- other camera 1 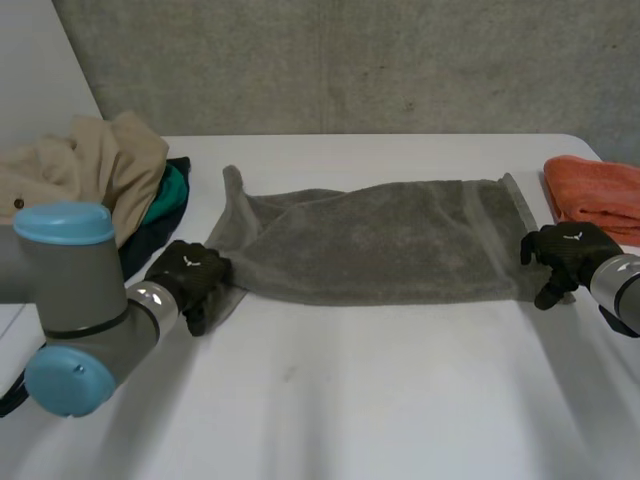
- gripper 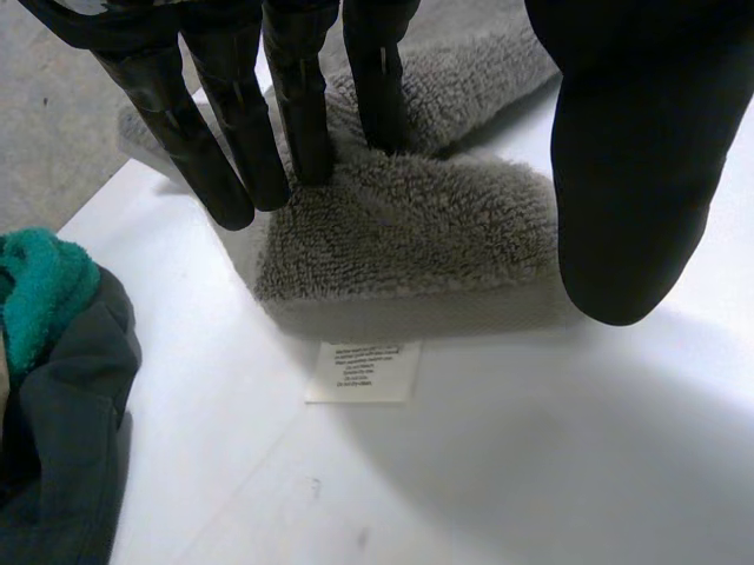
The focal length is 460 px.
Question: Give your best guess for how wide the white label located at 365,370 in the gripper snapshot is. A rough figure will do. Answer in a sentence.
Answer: It measures about 2 cm.

